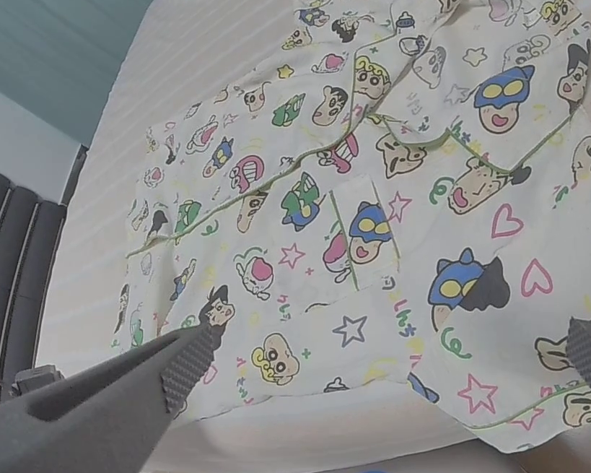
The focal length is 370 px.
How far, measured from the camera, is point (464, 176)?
0.792 ft

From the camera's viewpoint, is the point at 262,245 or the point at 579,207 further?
the point at 262,245

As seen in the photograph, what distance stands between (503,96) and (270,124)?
0.272 metres

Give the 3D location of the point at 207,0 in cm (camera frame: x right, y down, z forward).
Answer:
(-24.7, -57.1, 82.2)

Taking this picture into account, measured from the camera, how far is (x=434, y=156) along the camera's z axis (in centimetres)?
26.7

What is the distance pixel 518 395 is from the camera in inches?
7.53

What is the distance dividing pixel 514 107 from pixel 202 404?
36.7cm

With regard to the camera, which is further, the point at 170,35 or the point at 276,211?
the point at 170,35

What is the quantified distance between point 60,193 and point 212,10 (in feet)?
6.430

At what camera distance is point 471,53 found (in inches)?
11.11

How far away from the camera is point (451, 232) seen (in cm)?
23.8

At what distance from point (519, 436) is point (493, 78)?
9.43 inches

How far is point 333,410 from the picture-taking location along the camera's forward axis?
27.6 cm

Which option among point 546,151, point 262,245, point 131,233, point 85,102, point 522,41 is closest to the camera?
point 546,151

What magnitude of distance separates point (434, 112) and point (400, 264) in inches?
5.23

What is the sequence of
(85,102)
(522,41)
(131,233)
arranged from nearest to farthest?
(522,41) → (131,233) → (85,102)

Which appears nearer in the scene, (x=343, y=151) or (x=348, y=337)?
(x=348, y=337)

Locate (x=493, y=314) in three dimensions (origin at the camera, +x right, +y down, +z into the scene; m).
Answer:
(0.116, 0.052, 0.208)

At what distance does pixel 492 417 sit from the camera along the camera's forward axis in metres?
0.200

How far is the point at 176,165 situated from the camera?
21.02 inches

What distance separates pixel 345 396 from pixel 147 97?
74.6cm

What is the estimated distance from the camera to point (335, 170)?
332 mm

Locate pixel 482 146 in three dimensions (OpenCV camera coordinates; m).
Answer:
(0.127, -0.059, 0.229)
